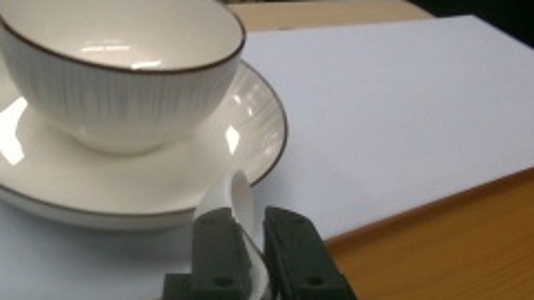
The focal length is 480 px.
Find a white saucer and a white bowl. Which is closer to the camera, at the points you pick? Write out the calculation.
White saucer: at (84, 188), depth ≈ 23.7 cm
White bowl: at (122, 45), depth ≈ 27.0 cm
Depths: 23.7 < 27.0
Closer to the camera: white saucer
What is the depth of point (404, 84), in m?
0.396
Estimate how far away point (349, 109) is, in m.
0.349
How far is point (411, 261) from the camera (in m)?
0.242
